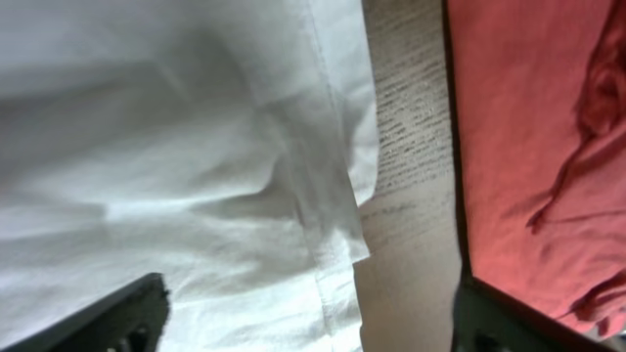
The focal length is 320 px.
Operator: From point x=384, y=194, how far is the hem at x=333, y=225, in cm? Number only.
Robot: 2.7
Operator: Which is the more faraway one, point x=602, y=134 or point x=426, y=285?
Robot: point x=426, y=285
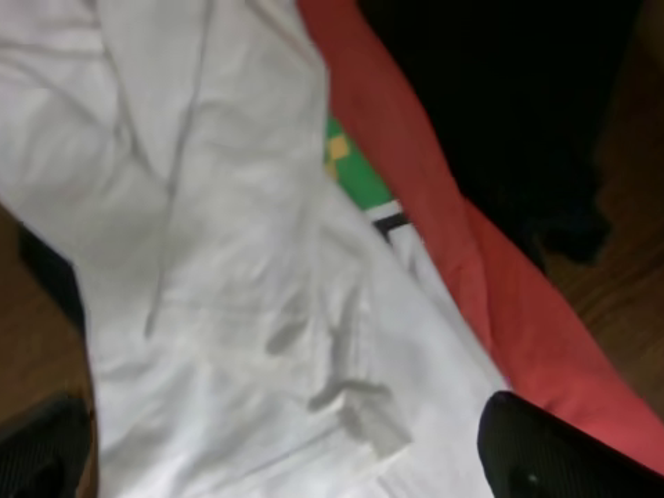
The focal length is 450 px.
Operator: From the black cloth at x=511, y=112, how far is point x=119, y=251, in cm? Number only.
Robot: 20.5
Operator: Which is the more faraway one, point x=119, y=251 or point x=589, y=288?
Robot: point x=589, y=288
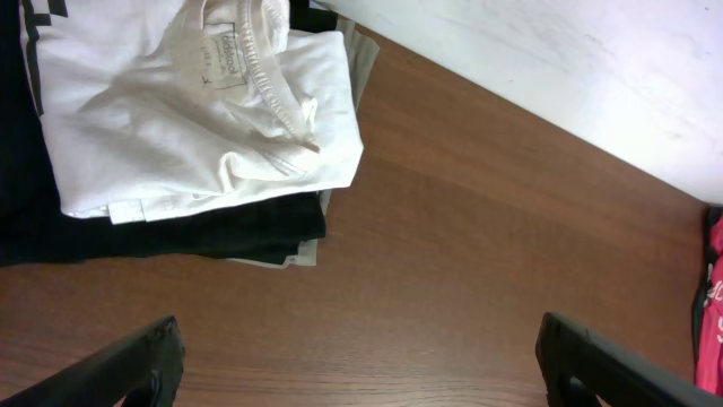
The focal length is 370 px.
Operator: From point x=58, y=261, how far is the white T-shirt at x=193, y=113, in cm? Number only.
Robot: 16.3
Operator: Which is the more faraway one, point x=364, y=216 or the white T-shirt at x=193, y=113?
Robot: point x=364, y=216
